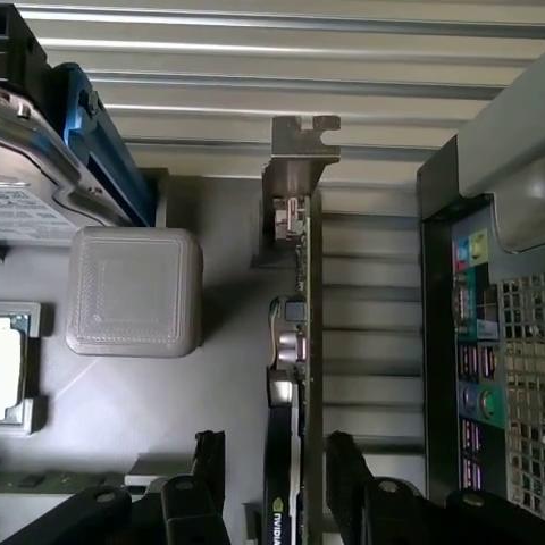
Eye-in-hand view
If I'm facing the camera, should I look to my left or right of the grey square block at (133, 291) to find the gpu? left
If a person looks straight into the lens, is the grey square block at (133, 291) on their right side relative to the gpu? yes
